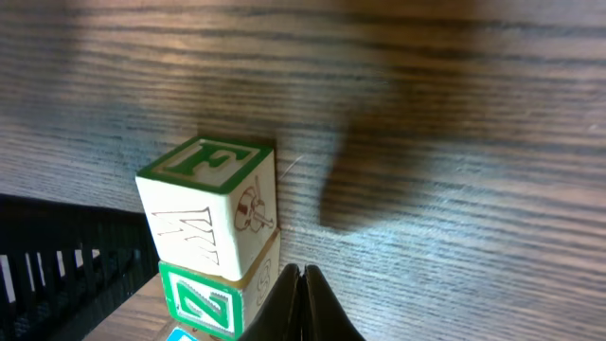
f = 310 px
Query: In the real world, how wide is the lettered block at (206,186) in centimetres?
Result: 3.9 cm
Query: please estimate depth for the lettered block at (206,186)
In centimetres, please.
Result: 7.7 cm
